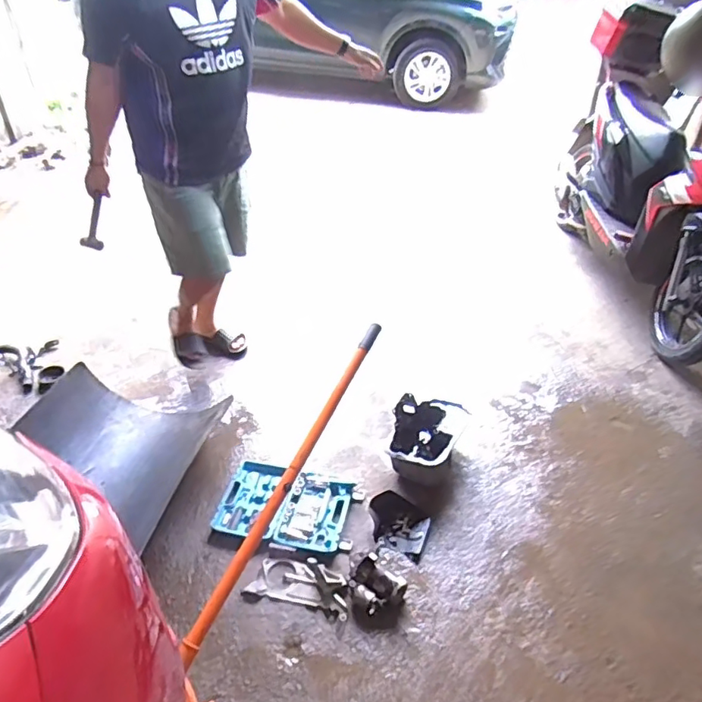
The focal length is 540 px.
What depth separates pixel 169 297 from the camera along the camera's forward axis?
2655 millimetres

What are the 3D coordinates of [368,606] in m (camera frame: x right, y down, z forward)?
(0.047, 0.674, 1.434)

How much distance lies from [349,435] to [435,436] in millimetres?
317

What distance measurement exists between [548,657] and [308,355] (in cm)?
139.8

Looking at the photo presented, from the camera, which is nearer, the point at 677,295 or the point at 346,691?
the point at 346,691

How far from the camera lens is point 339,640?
4.546 ft

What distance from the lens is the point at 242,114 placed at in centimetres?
170.7

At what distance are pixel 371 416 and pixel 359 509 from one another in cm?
40.3

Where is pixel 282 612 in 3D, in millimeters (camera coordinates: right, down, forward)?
(-183, 697, 1449)

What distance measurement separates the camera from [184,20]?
1.463 metres

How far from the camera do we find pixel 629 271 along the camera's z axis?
8.116ft

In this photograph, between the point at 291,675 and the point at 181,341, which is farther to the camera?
the point at 181,341

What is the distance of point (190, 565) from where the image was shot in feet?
5.151

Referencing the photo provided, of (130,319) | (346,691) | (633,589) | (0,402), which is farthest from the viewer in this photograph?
(130,319)

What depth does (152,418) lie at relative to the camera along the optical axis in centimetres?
197.7

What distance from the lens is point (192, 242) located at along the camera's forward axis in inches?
71.46

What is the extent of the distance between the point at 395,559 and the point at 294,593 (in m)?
0.300

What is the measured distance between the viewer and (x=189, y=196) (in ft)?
5.550

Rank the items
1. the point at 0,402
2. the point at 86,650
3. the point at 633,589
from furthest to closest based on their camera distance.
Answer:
the point at 0,402, the point at 633,589, the point at 86,650

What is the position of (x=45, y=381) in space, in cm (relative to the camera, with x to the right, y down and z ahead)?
(-122.4, 12.3, 218.4)

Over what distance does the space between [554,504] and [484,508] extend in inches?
8.93

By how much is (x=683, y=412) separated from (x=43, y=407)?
92.90 inches

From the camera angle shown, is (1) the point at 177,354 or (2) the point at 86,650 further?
(1) the point at 177,354
